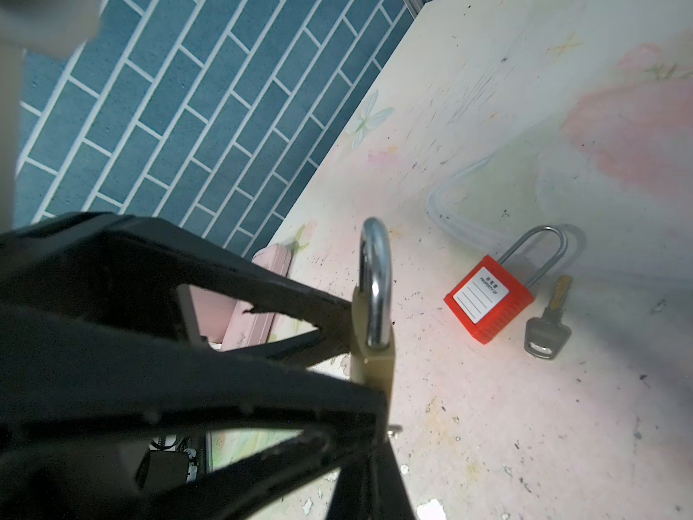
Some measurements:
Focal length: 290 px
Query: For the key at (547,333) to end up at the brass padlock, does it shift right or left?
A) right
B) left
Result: B
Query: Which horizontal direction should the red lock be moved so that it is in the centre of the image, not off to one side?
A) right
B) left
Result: B
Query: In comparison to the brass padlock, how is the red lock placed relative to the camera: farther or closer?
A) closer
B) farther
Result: B
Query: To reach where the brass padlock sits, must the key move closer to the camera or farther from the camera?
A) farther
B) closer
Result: B
